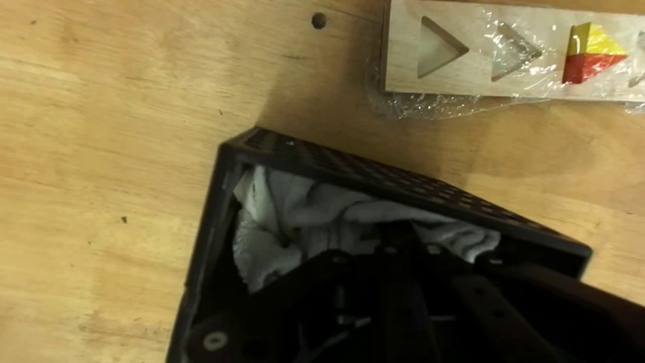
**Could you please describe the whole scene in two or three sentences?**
A black crate with perforated walls sits on a light wooden surface, with a crumpled greyish cloth inside it and the dark gripper reaching over it. Near the top right is a wooden board with triangular recesses, partly covered in clear plastic, holding a red and yellow piece.

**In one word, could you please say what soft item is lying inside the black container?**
Cloth

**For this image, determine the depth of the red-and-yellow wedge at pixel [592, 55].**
22.2cm

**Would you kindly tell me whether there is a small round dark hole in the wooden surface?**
Yes, there is.

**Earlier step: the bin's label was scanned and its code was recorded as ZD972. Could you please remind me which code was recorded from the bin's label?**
It was ZD972.

